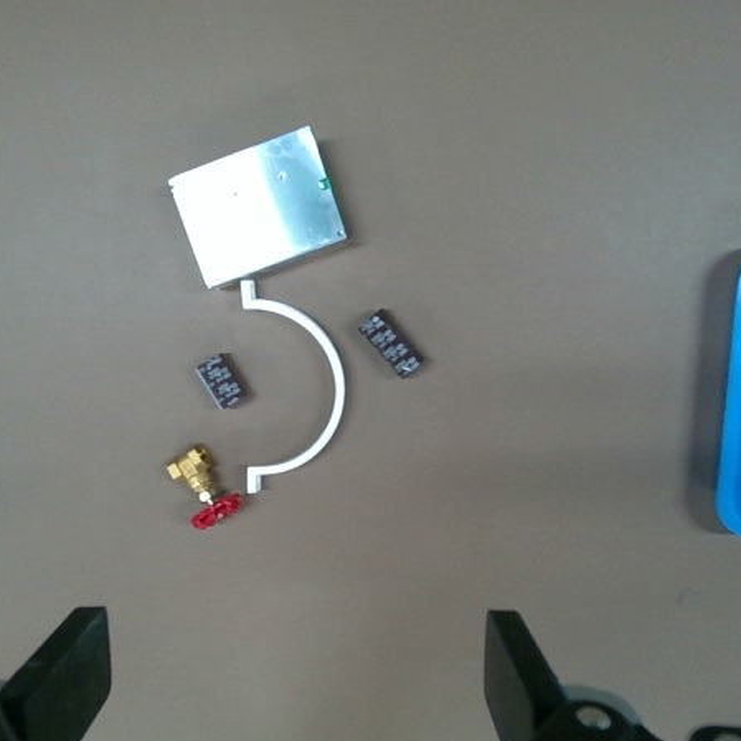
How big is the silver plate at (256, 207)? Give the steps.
Physical size ~ 13.0 cm
Opposite edges: (189, 235), (329, 182)
Size in pixels = sqrt((329 - 189)**2 + (235 - 182)**2) = 150 px
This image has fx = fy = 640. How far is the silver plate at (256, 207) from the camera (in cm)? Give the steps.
Distance = focal length * physical size / size in pixels = 640 * 13.0 / 150 = 55.5 cm
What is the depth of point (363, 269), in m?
0.59
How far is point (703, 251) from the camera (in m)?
0.57
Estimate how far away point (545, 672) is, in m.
0.12
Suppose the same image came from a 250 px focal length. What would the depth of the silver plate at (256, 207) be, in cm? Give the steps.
Distance = focal length * physical size / size in pixels = 250 * 13.0 / 150 = 21.7 cm
